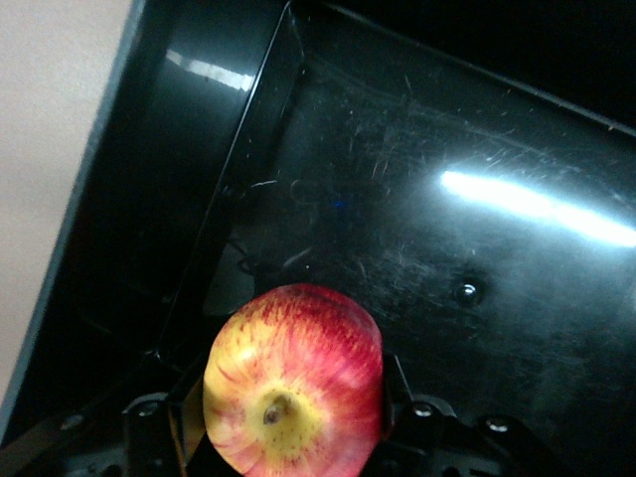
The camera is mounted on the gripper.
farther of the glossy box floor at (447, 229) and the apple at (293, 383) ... the glossy box floor
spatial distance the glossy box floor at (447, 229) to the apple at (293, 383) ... 12 centimetres
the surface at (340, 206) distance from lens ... 21 centimetres
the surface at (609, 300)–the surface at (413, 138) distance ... 14 centimetres
